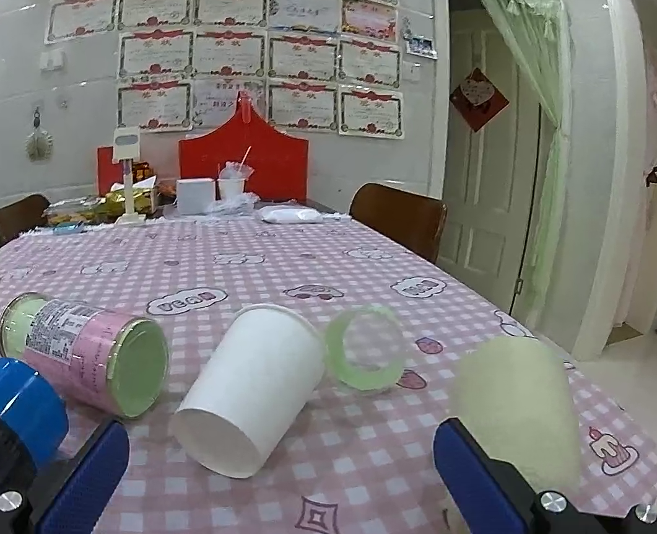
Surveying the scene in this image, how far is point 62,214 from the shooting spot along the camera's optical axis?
79.6cm

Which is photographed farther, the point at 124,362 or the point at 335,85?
the point at 335,85

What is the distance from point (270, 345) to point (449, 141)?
94.81 inches

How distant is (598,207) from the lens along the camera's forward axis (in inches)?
64.93

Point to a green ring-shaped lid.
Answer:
(366, 357)

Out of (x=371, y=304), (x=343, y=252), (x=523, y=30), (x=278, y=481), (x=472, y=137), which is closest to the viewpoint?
(x=278, y=481)

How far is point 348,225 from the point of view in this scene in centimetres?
86.1

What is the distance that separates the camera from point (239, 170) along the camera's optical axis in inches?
38.54

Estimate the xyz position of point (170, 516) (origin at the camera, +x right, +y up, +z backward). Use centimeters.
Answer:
(-7.6, -12.2, -14.8)

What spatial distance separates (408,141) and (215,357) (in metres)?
1.48

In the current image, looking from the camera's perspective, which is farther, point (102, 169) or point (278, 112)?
point (278, 112)

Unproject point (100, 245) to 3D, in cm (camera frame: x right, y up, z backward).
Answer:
(-41.8, 5.2, -62.3)

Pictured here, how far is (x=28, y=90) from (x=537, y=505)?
1.61 meters

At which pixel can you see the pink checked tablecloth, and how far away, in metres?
(282, 531), 0.151 metres

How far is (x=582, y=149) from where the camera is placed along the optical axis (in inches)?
66.66

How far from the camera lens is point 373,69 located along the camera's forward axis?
1370 millimetres

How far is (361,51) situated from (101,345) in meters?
1.47

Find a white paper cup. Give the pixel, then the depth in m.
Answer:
(251, 394), 0.177 m

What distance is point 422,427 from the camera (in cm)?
23.7

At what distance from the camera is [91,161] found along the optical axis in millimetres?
1144

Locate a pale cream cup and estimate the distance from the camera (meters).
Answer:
(524, 413), 0.150 meters
